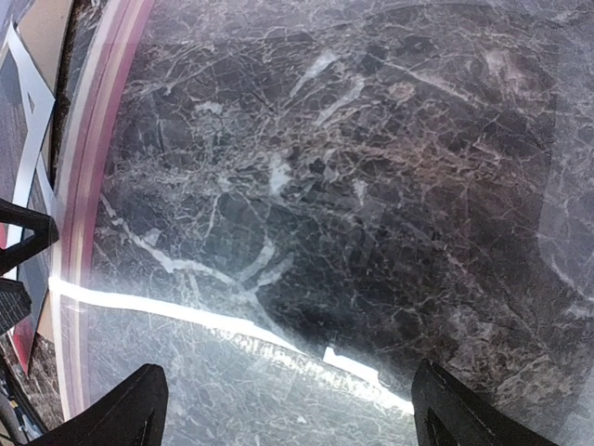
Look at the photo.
The camera sees the point at (204,267) at a depth of 133 mm.
Seen from the camera, of the point at (113,44) and the point at (512,200) the further one is the point at (113,44).
The estimated depth of the point at (238,216) from the camera is 125 mm.
The point at (32,150) lies at roughly 216 mm from the camera.
Out of the point at (412,337) and the point at (58,81), closest to the camera is the point at (412,337).
Taking depth into account, the point at (32,150) and the point at (238,216) are 237 mm apart.
